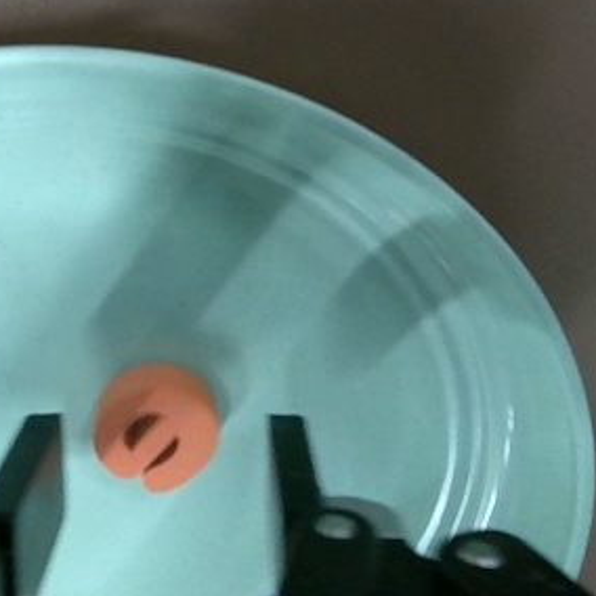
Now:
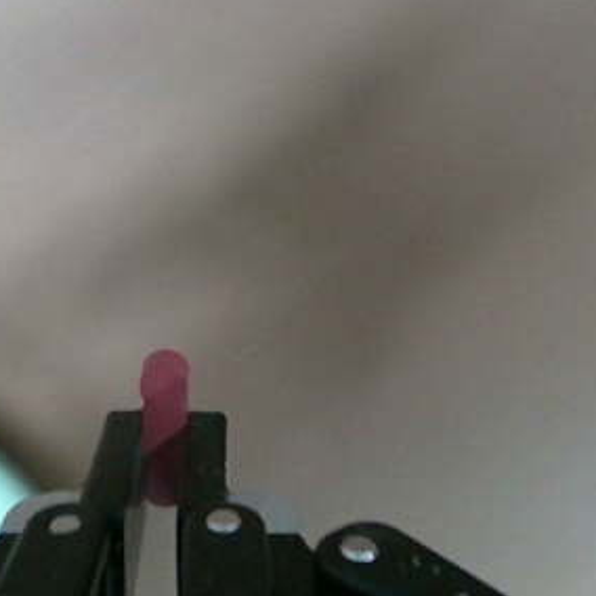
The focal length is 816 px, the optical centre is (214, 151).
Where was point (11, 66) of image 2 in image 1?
out of view
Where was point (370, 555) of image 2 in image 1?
on the gripper
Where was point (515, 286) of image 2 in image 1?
out of view
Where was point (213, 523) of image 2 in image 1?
on the gripper
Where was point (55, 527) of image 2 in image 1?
on the gripper
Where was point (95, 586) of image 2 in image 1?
on the gripper
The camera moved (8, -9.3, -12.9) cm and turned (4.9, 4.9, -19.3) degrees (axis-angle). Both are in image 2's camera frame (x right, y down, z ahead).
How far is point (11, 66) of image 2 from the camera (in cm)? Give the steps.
In image 1: out of view, so can't triangulate
Depth by eye ~ 24.6 cm
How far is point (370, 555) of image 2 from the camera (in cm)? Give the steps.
In image 1: it moves with the camera, so can't triangulate
Depth by eye ~ 10.6 cm
